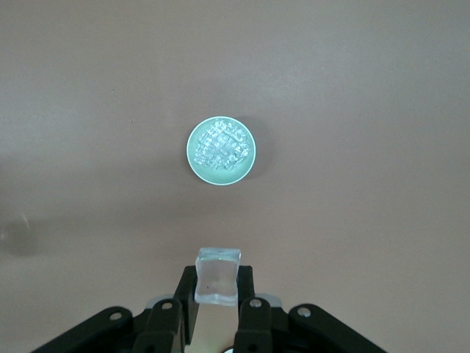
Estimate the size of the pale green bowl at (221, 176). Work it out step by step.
Real size ≈ 13.5 cm
Edges: (186, 150), (255, 150)
Size in the image = 255 − 186 = 69 px
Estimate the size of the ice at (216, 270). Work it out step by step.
Real size ≈ 3.1 cm
Edges: (215, 304), (218, 248)
Size in the image = √((218 − 215)² + (304 − 248)²) = 56 px
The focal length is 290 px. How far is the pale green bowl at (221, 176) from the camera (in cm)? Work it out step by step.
Depth = focal length × real size ÷ size in the image = 290 × 13.5 ÷ 69 = 56.7 cm
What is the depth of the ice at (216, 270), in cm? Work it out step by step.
Depth = focal length × real size ÷ size in the image = 290 × 3.1 ÷ 56 = 16.1 cm
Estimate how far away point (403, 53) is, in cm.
54.5
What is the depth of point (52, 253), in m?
0.67
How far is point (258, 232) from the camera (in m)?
0.64
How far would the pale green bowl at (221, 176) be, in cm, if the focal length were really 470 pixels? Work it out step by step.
Depth = focal length × real size ÷ size in the image = 470 × 13.5 ÷ 69 = 92.0 cm
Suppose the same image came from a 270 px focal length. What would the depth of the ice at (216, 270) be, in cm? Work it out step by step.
Depth = focal length × real size ÷ size in the image = 270 × 3.1 ÷ 56 = 14.9 cm
